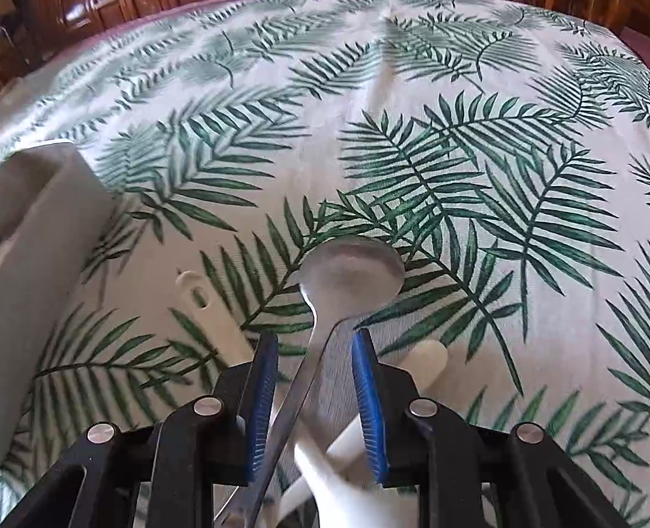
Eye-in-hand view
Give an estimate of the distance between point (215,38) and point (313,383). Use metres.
0.41

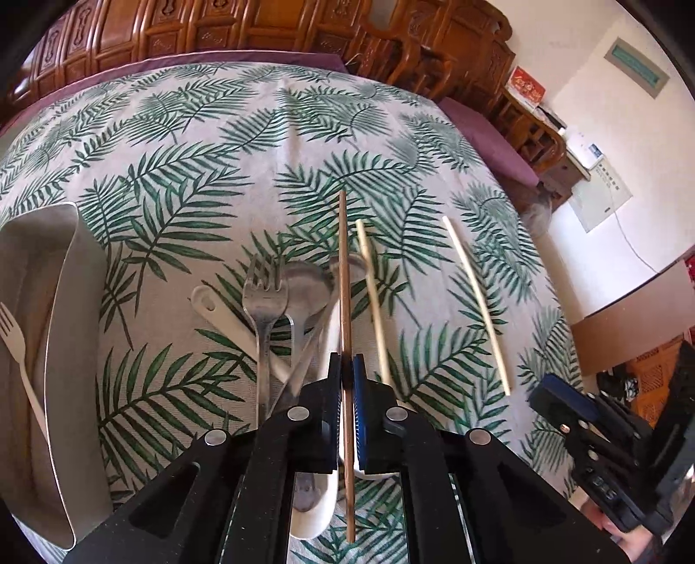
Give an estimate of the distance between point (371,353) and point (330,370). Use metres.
0.07

